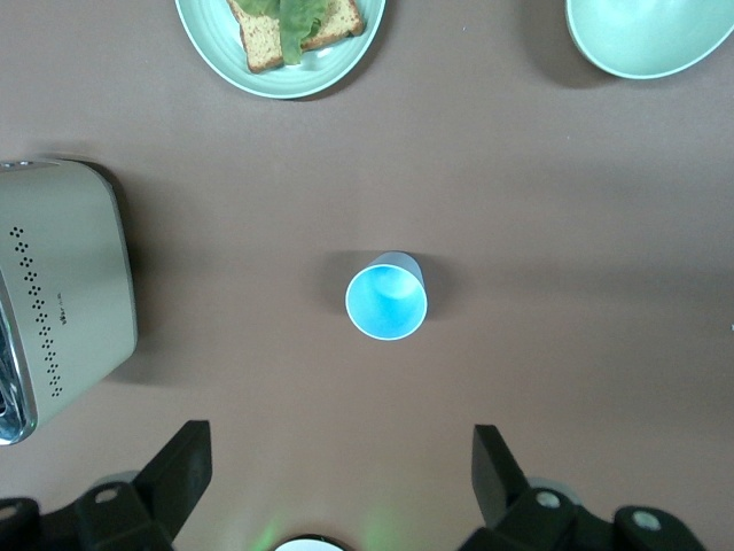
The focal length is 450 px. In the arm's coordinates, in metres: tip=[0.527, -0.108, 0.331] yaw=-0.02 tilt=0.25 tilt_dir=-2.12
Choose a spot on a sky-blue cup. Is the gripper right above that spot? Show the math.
Sky-blue cup: pixel (388, 302)
Going straight down, the gripper lands at: (394, 262)
Error right in the picture ≈ -0.013 m
Error up in the picture ≈ -0.064 m
Picture right, in the arm's axes = (cos(yaw), sin(yaw)) = (cos(-0.02), sin(-0.02)) = (1.000, -0.020)
Picture up, in the arm's axes = (-sin(yaw), cos(yaw)) = (0.020, 1.000)
Move = error right * picture right + error up * picture up = -0.013 * (1.000, -0.020) + (-0.064) * (0.020, 1.000) = (-0.014, -0.064) m
Target = tip + move = (0.527, -0.108) + (-0.014, -0.064) = (0.513, -0.172) m
Distance to move = sqrt((-0.014)^2 + (-0.064)^2) = 0.066 m
Lined up (within 0.02 m)? 0.066 >= 0.02, so no
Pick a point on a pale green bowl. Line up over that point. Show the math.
Pale green bowl: pixel (642, 35)
Going straight down, the gripper lands at: (394, 262)
Error right in the picture ≈ 0.213 m
Error up in the picture ≈ 0.191 m
Picture right, in the arm's axes = (cos(yaw), sin(yaw)) = (cos(-0.02), sin(-0.02)) = (1.000, -0.020)
Picture up, in the arm's axes = (-sin(yaw), cos(yaw)) = (0.020, 1.000)
Move = error right * picture right + error up * picture up = 0.213 * (1.000, -0.020) + 0.191 * (0.020, 1.000) = (0.217, 0.187) m
Target = tip + move = (0.527, -0.108) + (0.217, 0.187) = (0.744, 0.079) m
Distance to move = sqrt(0.217^2 + 0.187^2) = 0.286 m
Already lined up (within 0.02 m)? 0.286 >= 0.02, so no
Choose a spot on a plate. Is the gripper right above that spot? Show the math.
Plate: pixel (218, 40)
Going straight down, the gripper lands at: (394, 262)
Error right in the picture ≈ -0.174 m
Error up in the picture ≈ 0.206 m
Picture right, in the arm's axes = (cos(yaw), sin(yaw)) = (cos(-0.02), sin(-0.02)) = (1.000, -0.020)
Picture up, in the arm's axes = (-sin(yaw), cos(yaw)) = (0.020, 1.000)
Move = error right * picture right + error up * picture up = -0.174 * (1.000, -0.020) + 0.206 * (0.020, 1.000) = (-0.170, 0.209) m
Target = tip + move = (0.527, -0.108) + (-0.170, 0.209) = (0.357, 0.101) m
Distance to move = sqrt((-0.170)^2 + 0.209^2) = 0.269 m
Lined up (within 0.02 m)? 0.269 >= 0.02, so no
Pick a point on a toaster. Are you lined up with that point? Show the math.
Toaster: pixel (57, 300)
Going straight down, the gripper lands at: (394, 262)
Error right in the picture ≈ -0.317 m
Error up in the picture ≈ -0.027 m
Picture right, in the arm's axes = (cos(yaw), sin(yaw)) = (cos(-0.02), sin(-0.02)) = (1.000, -0.020)
Picture up, in the arm's axes = (-sin(yaw), cos(yaw)) = (0.020, 1.000)
Move = error right * picture right + error up * picture up = -0.317 * (1.000, -0.020) + (-0.027) * (0.020, 1.000) = (-0.318, -0.021) m
Target = tip + move = (0.527, -0.108) + (-0.318, -0.021) = (0.209, -0.129) m
Distance to move = sqrt((-0.318)^2 + (-0.021)^2) = 0.319 m
Lined up (within 0.02 m)? 0.319 >= 0.02, so no
